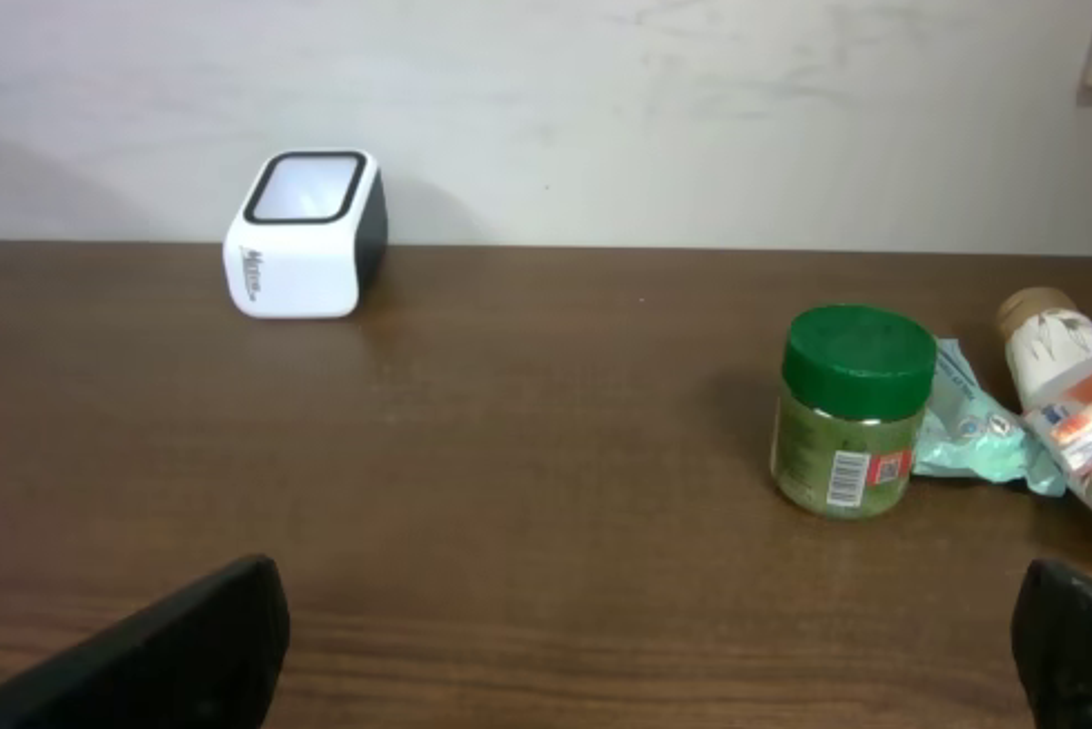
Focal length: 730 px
Question: Quick check: the green-lidded jar at pixel (x=859, y=360) wider than 9cm? Write 1 for yes and 0 for no.
Answer: 0

Question: Check the length of the green-lidded jar at pixel (x=859, y=360). Answer in centimetres.
Answer: 10.2cm

Question: What distance is the green-lidded jar at pixel (x=859, y=360) from the camera at? Answer in centimetres.
Answer: 31.3cm

